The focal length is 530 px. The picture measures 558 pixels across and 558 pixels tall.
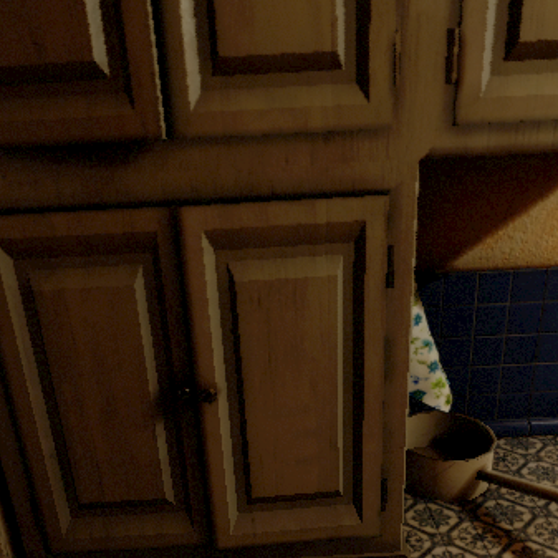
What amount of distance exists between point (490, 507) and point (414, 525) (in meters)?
0.18

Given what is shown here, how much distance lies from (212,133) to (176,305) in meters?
0.25

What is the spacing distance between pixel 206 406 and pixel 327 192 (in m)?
0.37

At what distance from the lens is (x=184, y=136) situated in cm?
74

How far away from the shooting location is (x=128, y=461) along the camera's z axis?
0.84 meters

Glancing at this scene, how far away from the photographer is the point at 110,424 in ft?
2.72

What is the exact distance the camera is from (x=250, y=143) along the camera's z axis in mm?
748

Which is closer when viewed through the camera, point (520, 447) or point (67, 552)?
point (67, 552)

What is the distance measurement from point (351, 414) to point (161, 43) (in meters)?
0.60

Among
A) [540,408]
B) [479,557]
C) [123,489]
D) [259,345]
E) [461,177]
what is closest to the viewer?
[259,345]

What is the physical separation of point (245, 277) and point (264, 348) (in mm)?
113

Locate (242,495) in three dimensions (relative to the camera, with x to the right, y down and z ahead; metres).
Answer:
(-0.06, 0.38, 0.87)

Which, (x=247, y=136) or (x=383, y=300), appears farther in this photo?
(x=383, y=300)

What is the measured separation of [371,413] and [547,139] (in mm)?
466

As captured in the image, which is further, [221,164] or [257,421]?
[257,421]

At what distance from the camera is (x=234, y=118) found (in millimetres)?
733

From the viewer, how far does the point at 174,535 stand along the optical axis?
89 centimetres

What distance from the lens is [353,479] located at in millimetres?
879

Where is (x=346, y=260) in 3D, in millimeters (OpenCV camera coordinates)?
(100, -23, 791)

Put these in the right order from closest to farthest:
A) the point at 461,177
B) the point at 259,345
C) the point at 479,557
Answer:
the point at 259,345 < the point at 479,557 < the point at 461,177

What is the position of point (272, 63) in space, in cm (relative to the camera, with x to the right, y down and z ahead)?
(-1, -27, 72)

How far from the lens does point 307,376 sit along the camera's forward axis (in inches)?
31.9

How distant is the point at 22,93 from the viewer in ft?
2.36
